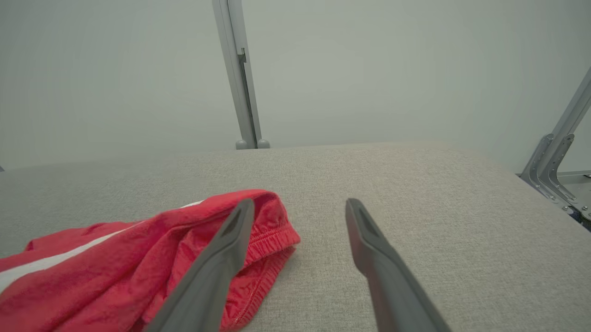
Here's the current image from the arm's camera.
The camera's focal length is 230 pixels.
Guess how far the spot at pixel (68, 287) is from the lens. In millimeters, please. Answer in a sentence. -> The distance from the camera to the spot at pixel (68, 287) comes out to 145 mm.
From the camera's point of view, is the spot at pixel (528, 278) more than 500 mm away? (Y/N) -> N
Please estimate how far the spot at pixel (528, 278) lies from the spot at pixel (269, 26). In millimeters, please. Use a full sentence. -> Taking depth into account, the spot at pixel (528, 278) and the spot at pixel (269, 26) are 664 mm apart.
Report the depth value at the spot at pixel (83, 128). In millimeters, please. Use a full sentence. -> Relative to the camera, the spot at pixel (83, 128) sits at a depth of 723 mm.
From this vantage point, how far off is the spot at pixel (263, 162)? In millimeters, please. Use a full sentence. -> The camera sees the spot at pixel (263, 162) at a depth of 378 mm.
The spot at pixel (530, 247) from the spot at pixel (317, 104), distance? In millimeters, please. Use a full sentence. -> The spot at pixel (317, 104) lies at a distance from the spot at pixel (530, 247) of about 576 mm.
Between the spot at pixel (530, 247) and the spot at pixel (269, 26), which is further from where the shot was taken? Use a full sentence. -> Between the spot at pixel (269, 26) and the spot at pixel (530, 247), the one lying at greater depth is the spot at pixel (269, 26).
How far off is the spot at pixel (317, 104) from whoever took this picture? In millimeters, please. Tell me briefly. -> The spot at pixel (317, 104) sits 679 mm from the camera.
